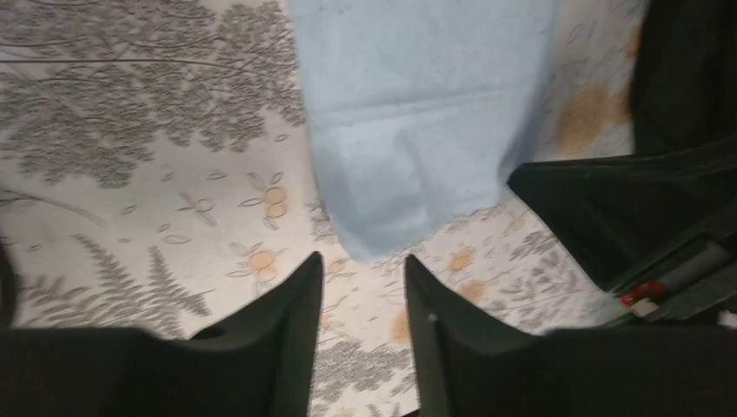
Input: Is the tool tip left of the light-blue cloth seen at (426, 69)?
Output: yep
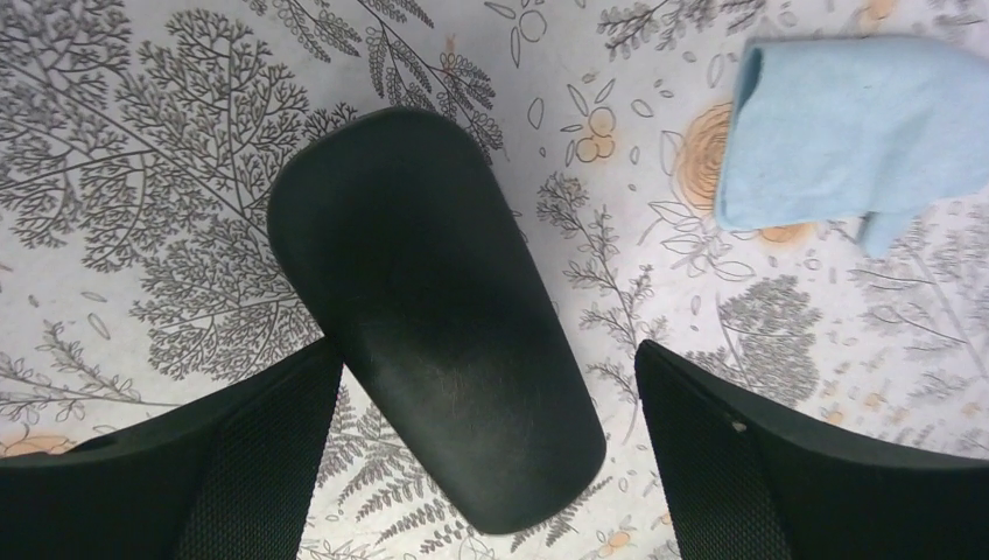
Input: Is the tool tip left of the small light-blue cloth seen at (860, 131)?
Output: yep
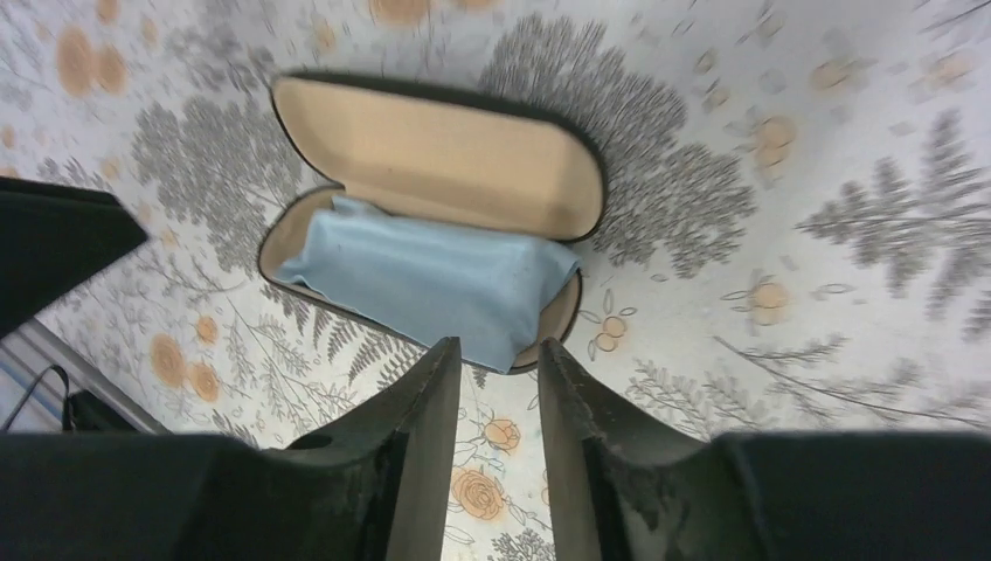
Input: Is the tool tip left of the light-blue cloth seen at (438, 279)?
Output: nope
